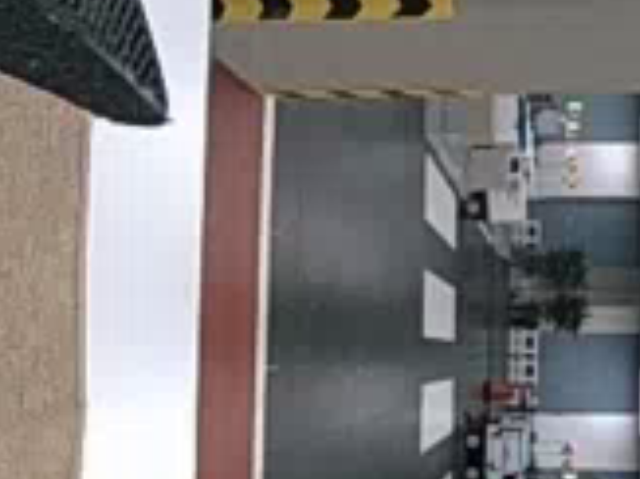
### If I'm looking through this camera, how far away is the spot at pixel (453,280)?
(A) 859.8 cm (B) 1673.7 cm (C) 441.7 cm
A

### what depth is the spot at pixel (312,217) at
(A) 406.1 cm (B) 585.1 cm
A

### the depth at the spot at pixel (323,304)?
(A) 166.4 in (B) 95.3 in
A

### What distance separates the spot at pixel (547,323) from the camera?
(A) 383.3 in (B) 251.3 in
A

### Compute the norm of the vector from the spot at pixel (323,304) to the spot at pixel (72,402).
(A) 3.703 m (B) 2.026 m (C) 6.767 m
A

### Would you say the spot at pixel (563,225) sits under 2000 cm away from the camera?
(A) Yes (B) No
A

